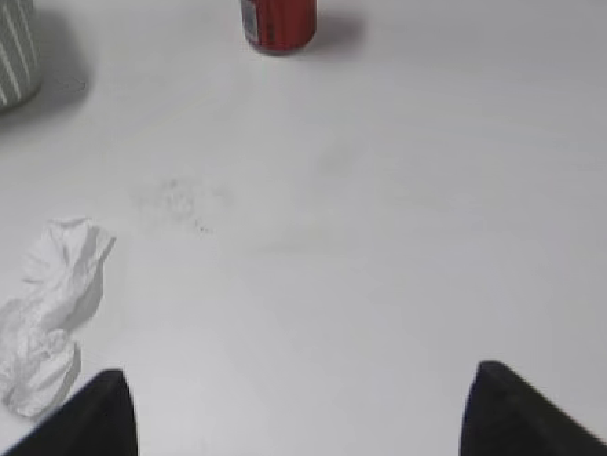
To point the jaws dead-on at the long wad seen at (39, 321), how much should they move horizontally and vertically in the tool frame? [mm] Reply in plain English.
To line the gripper up with the long wad seen at (39, 321) in its own frame, it should move 145 mm to the left and 107 mm down.

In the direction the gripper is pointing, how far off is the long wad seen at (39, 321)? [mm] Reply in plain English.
The along-axis distance from the fingertips to the long wad seen at (39, 321) works out to 245 mm.

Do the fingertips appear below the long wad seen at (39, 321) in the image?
Yes.

